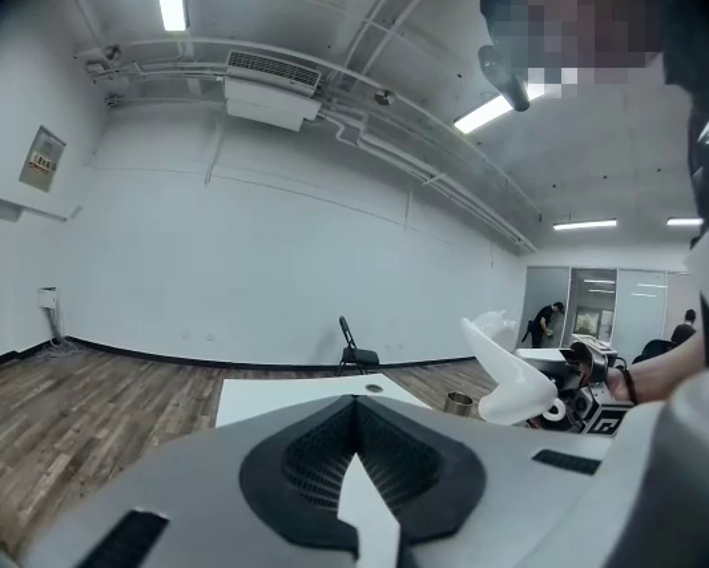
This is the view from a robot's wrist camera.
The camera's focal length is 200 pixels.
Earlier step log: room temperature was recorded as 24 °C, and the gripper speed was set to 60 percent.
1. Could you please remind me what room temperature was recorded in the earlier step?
The room temperature was recorded as 24 °C.
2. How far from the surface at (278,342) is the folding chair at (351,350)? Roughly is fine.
0.9 m
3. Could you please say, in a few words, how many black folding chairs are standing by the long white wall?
One folding chair
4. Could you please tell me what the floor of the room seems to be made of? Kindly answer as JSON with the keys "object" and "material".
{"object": "floor", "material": "wood or wood-look planks"}
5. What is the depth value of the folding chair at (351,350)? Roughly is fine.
2.0 m
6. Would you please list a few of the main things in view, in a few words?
Folding chair, white table, air conditioner, ceiling lights, pipes, people
